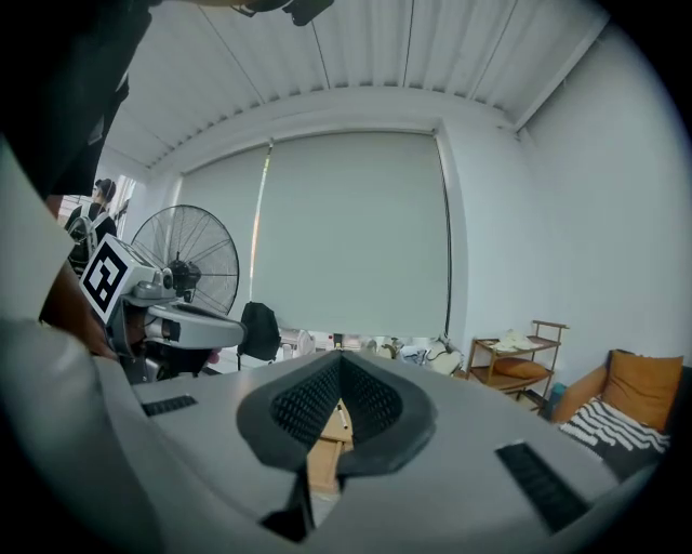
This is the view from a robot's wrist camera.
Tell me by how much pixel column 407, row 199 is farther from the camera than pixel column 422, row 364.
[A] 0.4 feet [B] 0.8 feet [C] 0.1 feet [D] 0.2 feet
[B] 0.8 feet
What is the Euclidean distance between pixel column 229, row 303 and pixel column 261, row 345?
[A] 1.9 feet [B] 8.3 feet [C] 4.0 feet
[A] 1.9 feet
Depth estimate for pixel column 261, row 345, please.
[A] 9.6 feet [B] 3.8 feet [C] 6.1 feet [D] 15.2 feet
[B] 3.8 feet
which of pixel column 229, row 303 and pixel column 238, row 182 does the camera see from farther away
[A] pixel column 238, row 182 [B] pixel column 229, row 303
[A] pixel column 238, row 182
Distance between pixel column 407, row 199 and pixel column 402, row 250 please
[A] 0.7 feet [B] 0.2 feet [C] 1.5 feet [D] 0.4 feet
[C] 1.5 feet
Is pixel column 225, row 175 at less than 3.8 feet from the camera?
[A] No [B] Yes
[A] No
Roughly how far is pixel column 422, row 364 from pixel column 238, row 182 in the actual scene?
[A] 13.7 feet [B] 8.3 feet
[B] 8.3 feet
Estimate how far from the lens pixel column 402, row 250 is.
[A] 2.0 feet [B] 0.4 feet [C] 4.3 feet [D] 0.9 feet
[C] 4.3 feet
